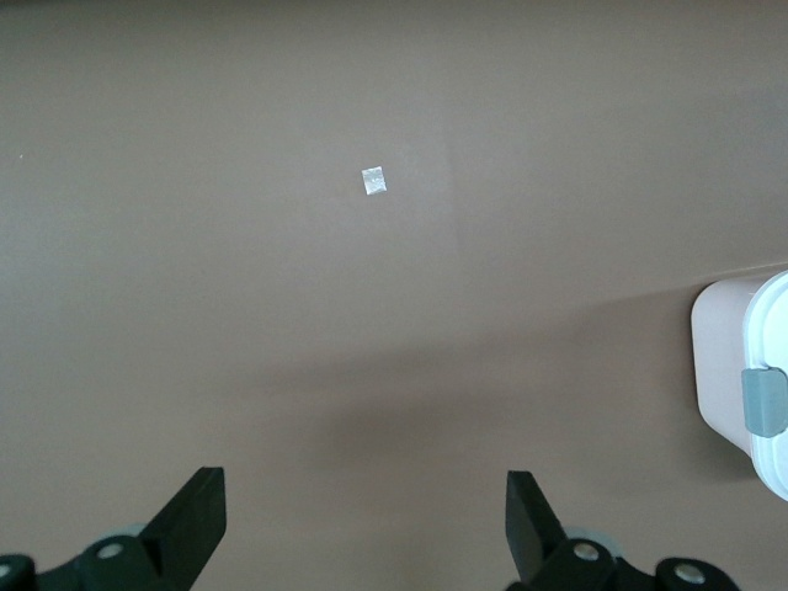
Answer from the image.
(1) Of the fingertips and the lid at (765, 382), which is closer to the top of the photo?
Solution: The lid at (765, 382) is nearer the top of the photo than the fingertips.
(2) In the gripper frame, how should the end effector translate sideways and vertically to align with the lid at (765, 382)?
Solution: To line the gripper up with the lid at (765, 382) in its own frame, it should move 352mm right and 38mm down.
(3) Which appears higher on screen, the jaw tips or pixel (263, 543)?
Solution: The jaw tips are higher in the photo.
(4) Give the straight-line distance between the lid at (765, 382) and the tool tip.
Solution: The lid at (765, 382) lies roughly 447mm from the fingertips.
